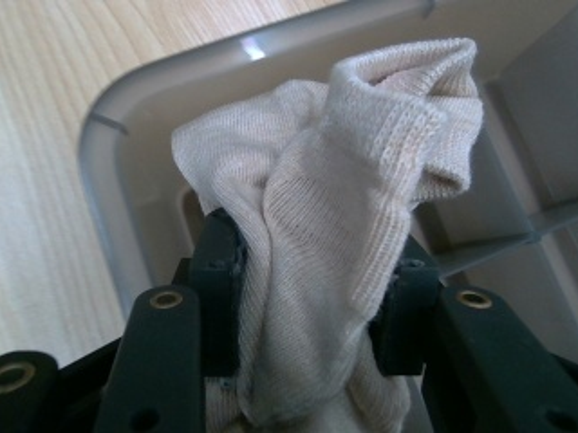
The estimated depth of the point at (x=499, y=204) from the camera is 15 cm.
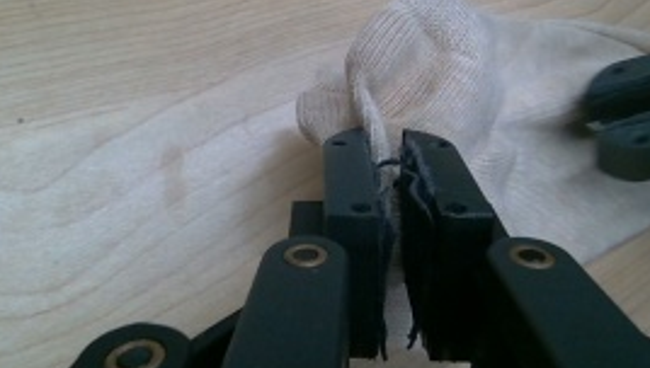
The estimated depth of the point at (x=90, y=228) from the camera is 13 cm.
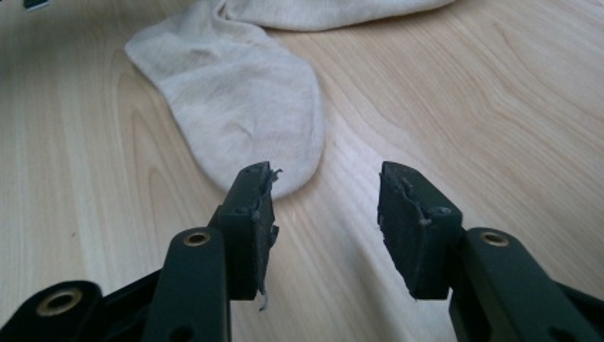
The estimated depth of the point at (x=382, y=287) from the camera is 13 cm.
